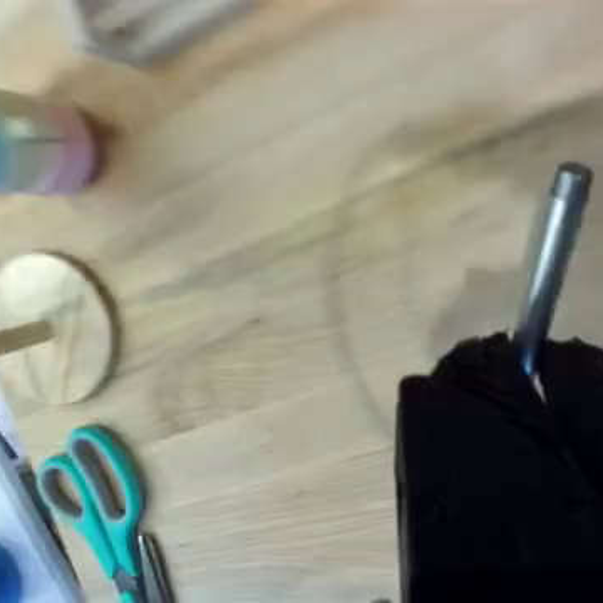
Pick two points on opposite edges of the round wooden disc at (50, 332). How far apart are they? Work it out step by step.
Actual size: about 10.0 cm
Edges: (27, 256), (71, 402)
Apparent size = sqrt((71 - 27)^2 + (402 - 256)^2) = 152 px
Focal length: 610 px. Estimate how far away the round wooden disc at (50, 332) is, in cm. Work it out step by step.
Distance from the camera = focal length * actual size / apparent size = 610 * 10.0 / 152 = 40.1 cm
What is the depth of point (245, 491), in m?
0.39
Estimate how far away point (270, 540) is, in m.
0.39
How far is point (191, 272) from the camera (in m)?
0.37
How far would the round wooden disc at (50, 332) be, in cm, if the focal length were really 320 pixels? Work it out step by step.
Distance from the camera = focal length * actual size / apparent size = 320 * 10.0 / 152 = 21.1 cm
